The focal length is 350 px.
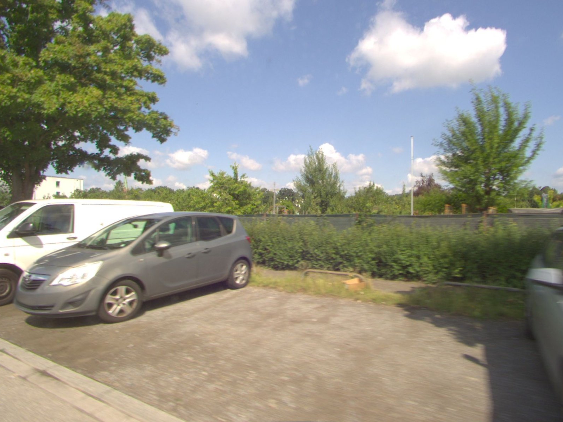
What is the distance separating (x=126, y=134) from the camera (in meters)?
9.30

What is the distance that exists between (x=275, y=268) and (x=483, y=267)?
5404mm

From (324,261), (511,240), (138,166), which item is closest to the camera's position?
(511,240)

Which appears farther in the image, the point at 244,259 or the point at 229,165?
the point at 229,165

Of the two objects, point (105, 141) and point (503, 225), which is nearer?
point (503, 225)

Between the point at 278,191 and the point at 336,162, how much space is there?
20029 mm

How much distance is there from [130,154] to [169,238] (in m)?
6.42

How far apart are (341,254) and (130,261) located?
523cm

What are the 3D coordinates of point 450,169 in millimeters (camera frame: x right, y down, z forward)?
(5586, -1303, 11124)

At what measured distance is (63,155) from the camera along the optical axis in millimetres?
9153

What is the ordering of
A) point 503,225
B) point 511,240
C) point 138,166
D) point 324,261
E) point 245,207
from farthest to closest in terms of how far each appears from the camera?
1. point 245,207
2. point 138,166
3. point 324,261
4. point 503,225
5. point 511,240

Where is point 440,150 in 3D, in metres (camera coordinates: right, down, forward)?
(5.60, -2.04, 11.88)

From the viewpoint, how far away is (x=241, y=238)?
24.4ft

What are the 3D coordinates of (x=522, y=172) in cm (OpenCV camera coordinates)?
(760, -116, 1051)

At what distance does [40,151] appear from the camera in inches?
329

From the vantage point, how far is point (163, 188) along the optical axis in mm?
29892

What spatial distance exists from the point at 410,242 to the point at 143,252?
5.91m

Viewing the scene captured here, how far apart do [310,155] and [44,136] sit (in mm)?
27018

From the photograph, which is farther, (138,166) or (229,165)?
(229,165)

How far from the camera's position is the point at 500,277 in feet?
22.9

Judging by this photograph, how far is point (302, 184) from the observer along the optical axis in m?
32.6

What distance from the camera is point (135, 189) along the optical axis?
25.0 m

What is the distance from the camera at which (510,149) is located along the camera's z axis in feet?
34.3
